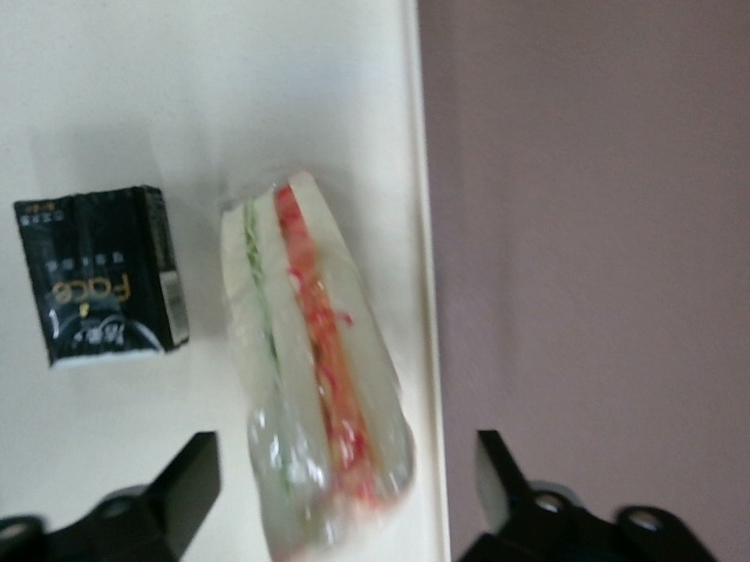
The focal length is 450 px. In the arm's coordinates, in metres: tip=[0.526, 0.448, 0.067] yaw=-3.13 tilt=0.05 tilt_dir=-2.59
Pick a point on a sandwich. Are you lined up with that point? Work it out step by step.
Sandwich: at (314, 388)
Going straight down, the gripper lands at: (351, 436)
Error right in the picture ≈ -0.011 m
Error up in the picture ≈ 0.022 m
Picture right, in the arm's axes = (cos(yaw), sin(yaw)) = (cos(-3.13), sin(-3.13)) = (-1.000, -0.012)
Picture up, in the arm's axes = (-sin(yaw), cos(yaw)) = (0.012, -1.000)
Move = error right × picture right + error up × picture up = -0.011 × (-1.000, -0.012) + 0.022 × (0.012, -1.000) = (0.011, -0.022) m
Goal = tip + move = (0.526, 0.448) + (0.011, -0.022) = (0.537, 0.426) m
Distance to move = √(0.011² + (-0.022)²) = 0.025 m
Lined up (within 0.02 m)? 0.025 ≥ 0.02, so no
